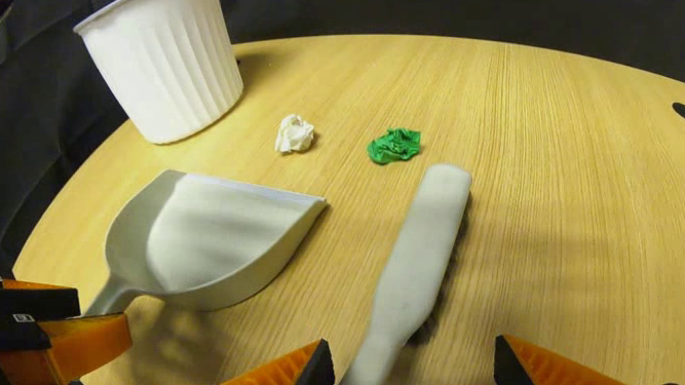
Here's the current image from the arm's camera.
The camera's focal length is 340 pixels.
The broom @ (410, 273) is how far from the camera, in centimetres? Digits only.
18.1
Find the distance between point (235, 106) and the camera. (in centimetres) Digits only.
45.7
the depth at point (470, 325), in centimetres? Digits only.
18.0
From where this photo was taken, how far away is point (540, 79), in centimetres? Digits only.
34.8
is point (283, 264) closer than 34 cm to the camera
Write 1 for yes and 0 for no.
1
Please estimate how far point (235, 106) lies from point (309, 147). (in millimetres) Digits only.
190
